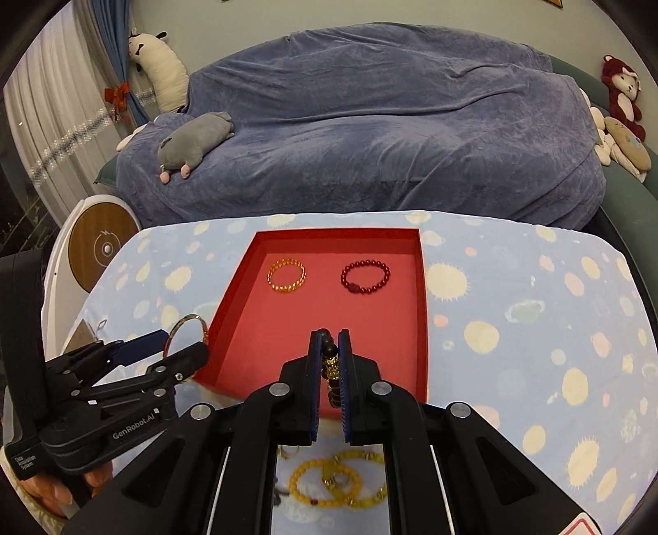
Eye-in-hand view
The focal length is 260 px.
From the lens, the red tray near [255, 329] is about 32.5 centimetres away.
